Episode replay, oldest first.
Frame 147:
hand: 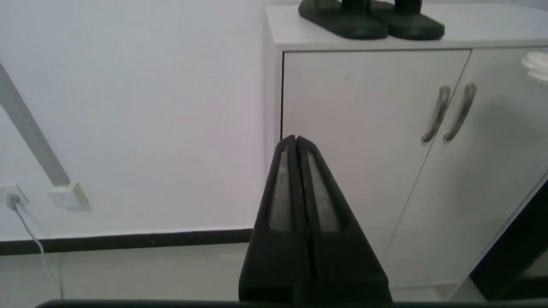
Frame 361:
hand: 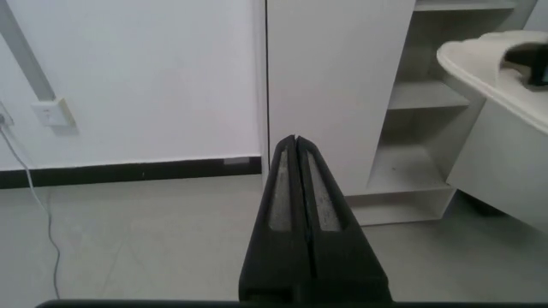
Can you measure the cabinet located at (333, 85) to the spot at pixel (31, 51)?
Estimated: 80.7 cm.
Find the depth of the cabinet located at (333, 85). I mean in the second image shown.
58.3 cm or so.
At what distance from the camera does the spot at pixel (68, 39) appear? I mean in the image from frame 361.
I'd say 74.1 cm.
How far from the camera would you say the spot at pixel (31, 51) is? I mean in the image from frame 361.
It's roughly 74.4 cm from the lens.
